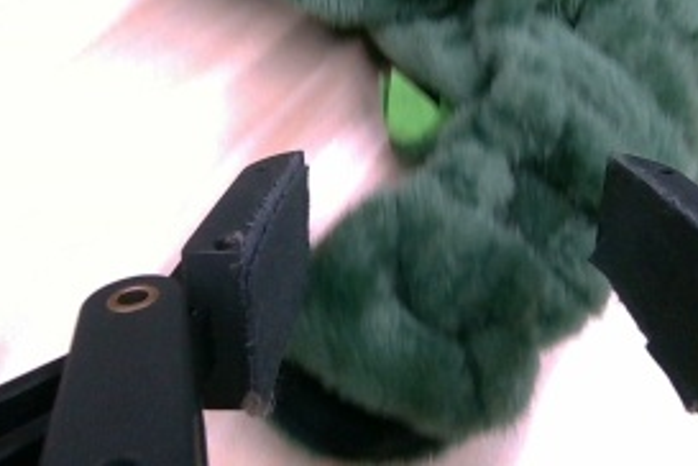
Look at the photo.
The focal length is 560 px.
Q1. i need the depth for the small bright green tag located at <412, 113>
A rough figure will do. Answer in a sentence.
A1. The camera sees the small bright green tag located at <412, 113> at a depth of 16 centimeters.

